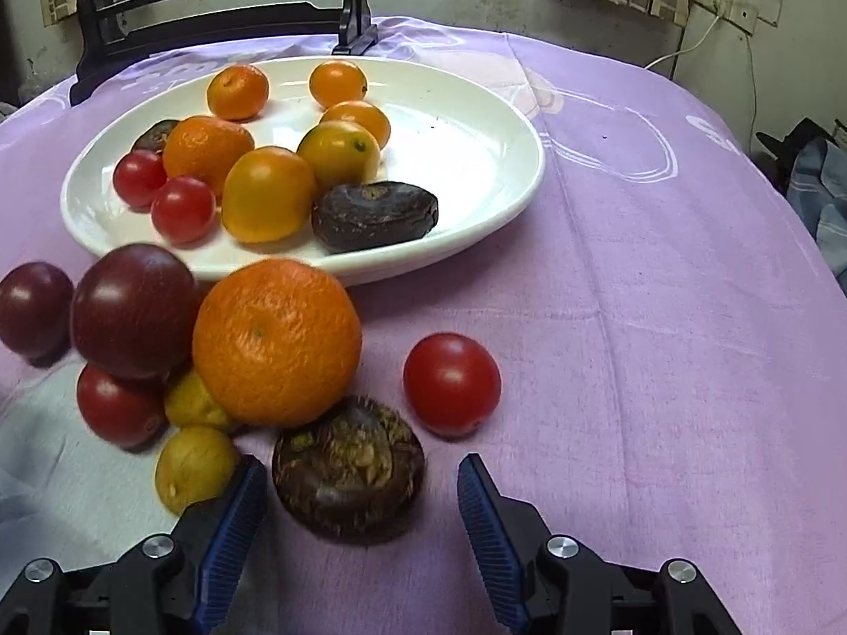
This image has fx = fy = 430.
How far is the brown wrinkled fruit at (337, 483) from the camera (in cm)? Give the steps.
Physical span ≈ 3.9 cm
Edges: (288, 511), (418, 439)
Span in pixels = √((418 - 288)² + (511 - 439)²) = 149 px
Depth = focal length · physical span / span in pixels = 430 · 3.9 / 149 = 11.3 cm
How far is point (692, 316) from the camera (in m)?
0.155
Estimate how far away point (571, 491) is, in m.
0.118
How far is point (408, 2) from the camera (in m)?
0.747
